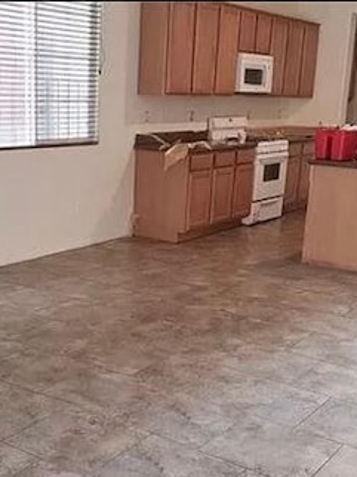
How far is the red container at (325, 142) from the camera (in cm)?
507.0
